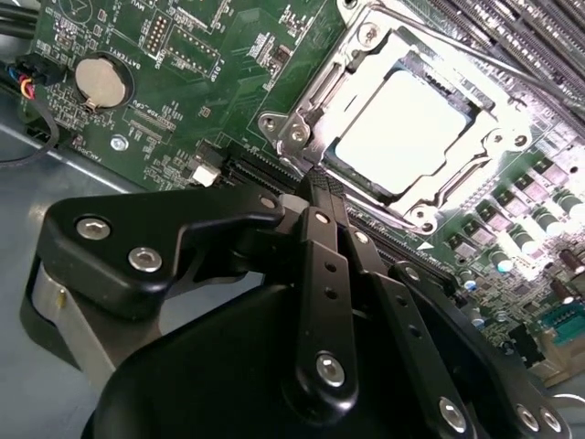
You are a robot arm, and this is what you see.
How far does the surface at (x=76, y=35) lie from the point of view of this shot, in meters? 0.141m
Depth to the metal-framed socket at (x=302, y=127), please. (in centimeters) 15.1cm
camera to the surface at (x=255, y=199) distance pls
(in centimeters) 11.0cm
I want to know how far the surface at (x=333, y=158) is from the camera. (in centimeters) 15.9cm
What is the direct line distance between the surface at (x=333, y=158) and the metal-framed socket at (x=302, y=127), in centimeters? 2.0cm
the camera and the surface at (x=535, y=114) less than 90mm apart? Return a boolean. false
